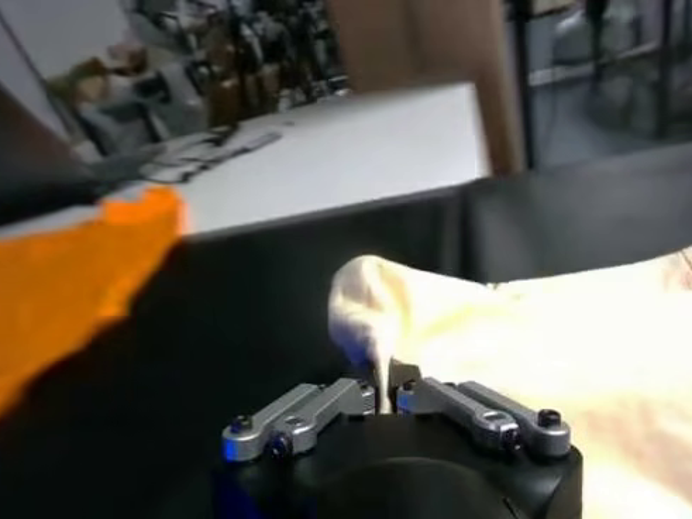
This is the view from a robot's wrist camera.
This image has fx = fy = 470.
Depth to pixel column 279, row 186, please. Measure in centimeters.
70.4 cm
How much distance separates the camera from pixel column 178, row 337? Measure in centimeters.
44.4 cm
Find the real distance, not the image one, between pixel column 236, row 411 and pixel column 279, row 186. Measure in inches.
16.8 in
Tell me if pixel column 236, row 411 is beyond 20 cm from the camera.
yes
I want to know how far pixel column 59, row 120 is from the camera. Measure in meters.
3.333 m
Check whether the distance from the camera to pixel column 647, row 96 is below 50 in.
no
